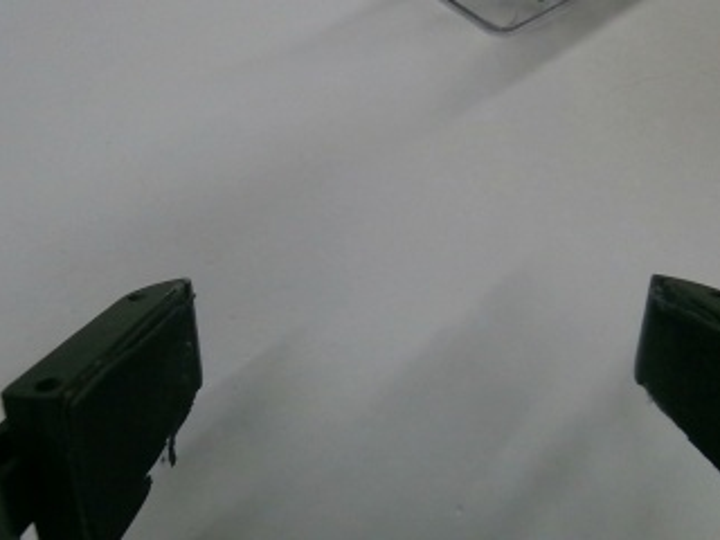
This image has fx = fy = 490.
Measured from the camera, the spot at (529,167) is 158 millimetres away.
The spot at (572,466) appears at a camera distance of 111 millimetres.
Measured point to point, the spot at (529,167) and the spot at (257,264) are 92 millimetres apart.
The estimated depth of the spot at (372,385) from the camera is 119 millimetres.
